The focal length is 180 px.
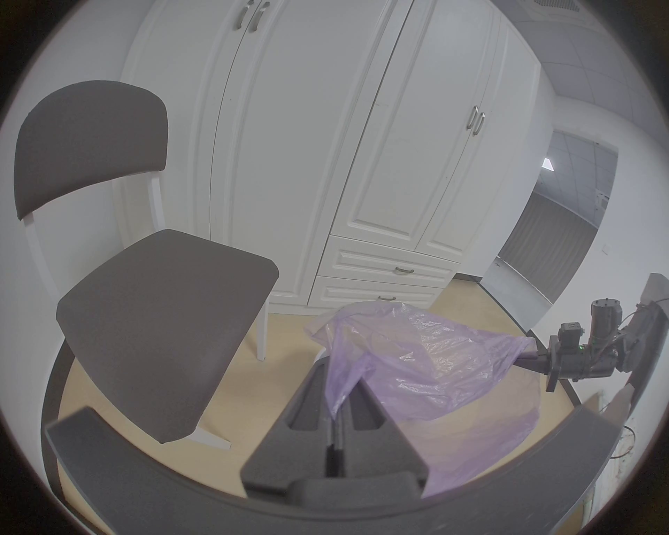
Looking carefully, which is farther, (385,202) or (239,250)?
(385,202)

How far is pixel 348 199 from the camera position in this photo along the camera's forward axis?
56.3 cm

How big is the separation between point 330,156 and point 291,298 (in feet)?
1.866

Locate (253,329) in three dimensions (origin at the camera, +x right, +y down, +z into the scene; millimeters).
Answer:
(-341, 263, 717)

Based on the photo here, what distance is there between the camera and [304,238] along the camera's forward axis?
0.615 m

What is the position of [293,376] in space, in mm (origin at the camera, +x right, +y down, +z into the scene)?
(-145, 403, 604)

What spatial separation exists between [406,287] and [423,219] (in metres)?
0.373

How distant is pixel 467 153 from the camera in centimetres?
52.1

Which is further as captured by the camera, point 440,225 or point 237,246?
point 440,225

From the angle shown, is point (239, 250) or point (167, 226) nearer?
point (239, 250)

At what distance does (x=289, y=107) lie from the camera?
369mm

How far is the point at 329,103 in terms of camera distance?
1.248 ft

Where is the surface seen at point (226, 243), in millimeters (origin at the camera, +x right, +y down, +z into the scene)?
(-360, -85, 558)

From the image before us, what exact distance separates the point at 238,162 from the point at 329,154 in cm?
25.7

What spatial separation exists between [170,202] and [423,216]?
90.0 cm

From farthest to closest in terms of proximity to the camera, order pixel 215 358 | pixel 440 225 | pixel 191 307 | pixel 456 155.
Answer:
pixel 440 225 → pixel 456 155 → pixel 191 307 → pixel 215 358

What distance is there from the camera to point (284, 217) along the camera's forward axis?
1.816ft

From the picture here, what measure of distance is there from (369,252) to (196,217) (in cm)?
62.9

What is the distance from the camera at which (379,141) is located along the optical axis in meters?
0.466

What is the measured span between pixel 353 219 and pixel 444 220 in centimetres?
42.5

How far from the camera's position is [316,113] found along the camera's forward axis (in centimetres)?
39.0

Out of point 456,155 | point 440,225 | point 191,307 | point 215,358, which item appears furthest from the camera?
point 440,225

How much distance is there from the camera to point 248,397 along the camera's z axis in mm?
486
